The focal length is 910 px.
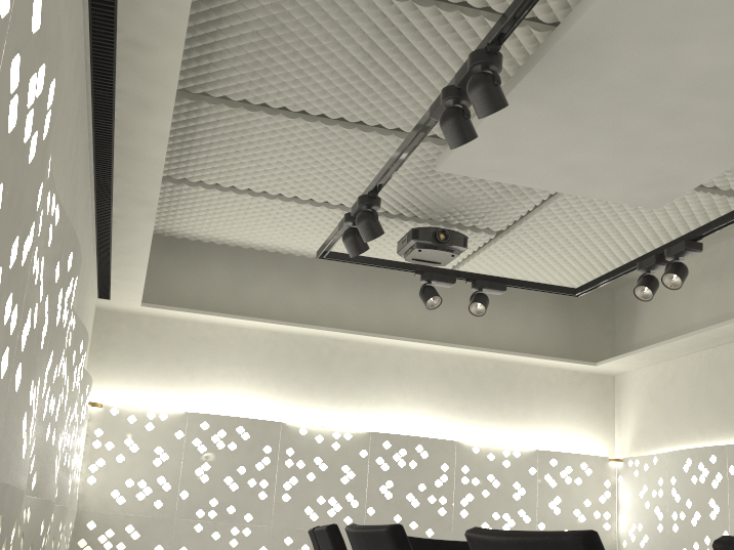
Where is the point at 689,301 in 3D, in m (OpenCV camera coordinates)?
(2.08, 0.17, 5.94)

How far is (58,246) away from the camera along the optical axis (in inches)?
82.6

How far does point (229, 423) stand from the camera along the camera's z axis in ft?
18.6

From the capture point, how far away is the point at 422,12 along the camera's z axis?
10.4 feet

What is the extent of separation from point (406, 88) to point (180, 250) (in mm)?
2800

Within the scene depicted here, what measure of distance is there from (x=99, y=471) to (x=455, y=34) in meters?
3.52

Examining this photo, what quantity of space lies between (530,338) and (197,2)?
4.07 meters

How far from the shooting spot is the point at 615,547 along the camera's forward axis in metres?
6.20

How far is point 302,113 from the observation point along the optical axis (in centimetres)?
438

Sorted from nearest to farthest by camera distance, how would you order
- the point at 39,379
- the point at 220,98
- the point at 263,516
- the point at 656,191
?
1. the point at 39,379
2. the point at 656,191
3. the point at 220,98
4. the point at 263,516

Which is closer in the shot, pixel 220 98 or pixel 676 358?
pixel 220 98

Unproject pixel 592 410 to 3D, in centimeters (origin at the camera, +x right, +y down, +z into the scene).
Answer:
(162, 97, 657)

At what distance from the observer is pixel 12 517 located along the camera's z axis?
167 cm

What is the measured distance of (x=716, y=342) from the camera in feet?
18.0

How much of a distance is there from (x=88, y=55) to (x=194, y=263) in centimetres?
346

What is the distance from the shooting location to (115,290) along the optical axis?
5305mm

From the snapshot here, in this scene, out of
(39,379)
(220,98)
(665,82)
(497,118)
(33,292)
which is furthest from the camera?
(220,98)

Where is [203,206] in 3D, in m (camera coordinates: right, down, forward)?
(-0.94, -0.40, 5.22)

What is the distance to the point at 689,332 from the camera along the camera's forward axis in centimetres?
589

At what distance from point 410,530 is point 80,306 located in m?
2.78

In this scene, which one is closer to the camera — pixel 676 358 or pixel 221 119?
pixel 221 119

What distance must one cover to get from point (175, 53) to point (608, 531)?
4846 mm

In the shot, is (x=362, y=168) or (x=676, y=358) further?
(x=676, y=358)
